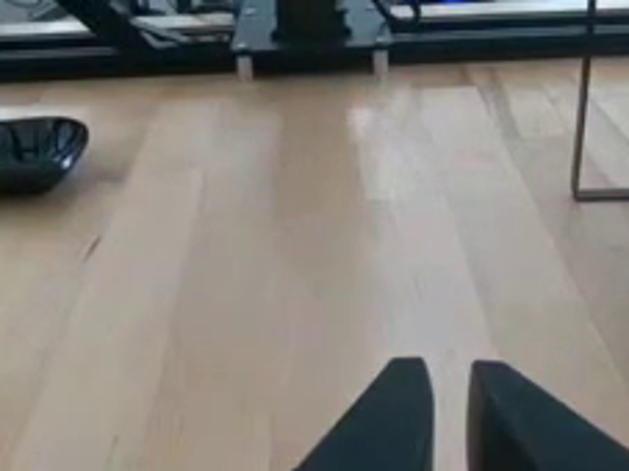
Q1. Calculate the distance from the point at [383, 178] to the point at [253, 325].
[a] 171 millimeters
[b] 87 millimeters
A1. [a] 171 millimeters

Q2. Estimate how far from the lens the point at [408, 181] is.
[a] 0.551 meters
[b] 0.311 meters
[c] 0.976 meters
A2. [a] 0.551 meters

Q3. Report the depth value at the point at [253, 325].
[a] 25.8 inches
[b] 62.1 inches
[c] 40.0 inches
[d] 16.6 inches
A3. [d] 16.6 inches

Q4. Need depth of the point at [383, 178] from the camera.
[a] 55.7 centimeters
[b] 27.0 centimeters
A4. [a] 55.7 centimeters

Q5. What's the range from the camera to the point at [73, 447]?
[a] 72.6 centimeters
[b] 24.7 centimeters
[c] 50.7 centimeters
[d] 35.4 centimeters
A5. [d] 35.4 centimeters

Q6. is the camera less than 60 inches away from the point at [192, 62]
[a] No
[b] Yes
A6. [b] Yes

